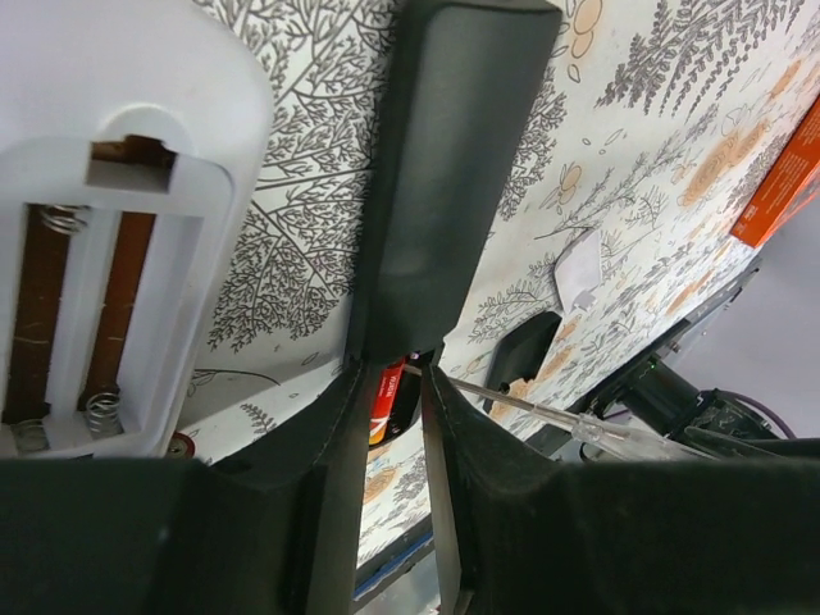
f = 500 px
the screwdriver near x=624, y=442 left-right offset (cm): right: 7.3
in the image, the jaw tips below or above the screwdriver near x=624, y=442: above
